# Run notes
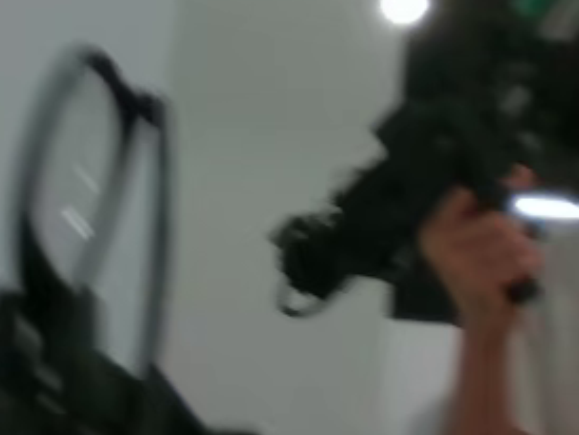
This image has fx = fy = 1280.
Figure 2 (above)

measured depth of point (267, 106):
2.08 m
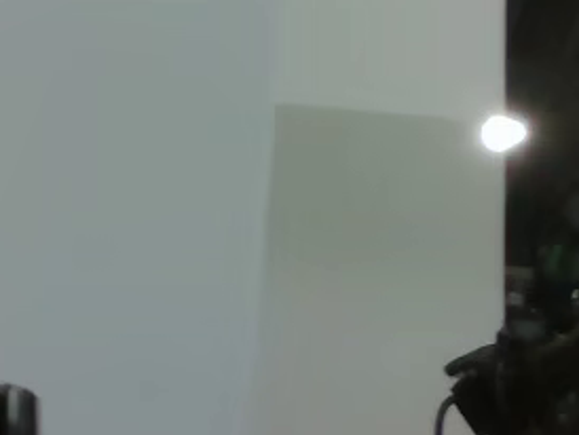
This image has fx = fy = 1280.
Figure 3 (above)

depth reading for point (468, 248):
2.11 m
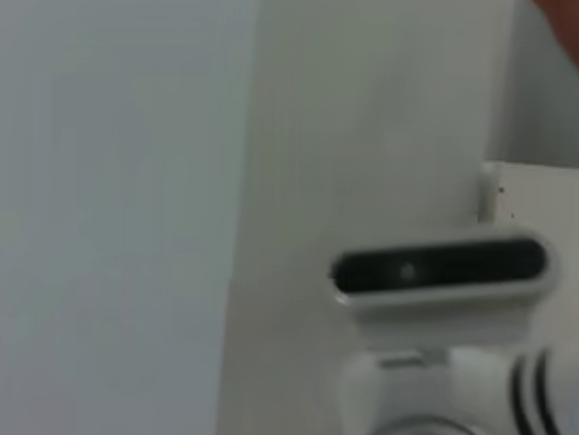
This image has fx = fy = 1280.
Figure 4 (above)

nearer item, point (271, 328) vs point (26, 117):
point (26, 117)
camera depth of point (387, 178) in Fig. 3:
2.15 m
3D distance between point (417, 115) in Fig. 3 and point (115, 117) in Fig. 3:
1.33 m
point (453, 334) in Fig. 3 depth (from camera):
2.02 m
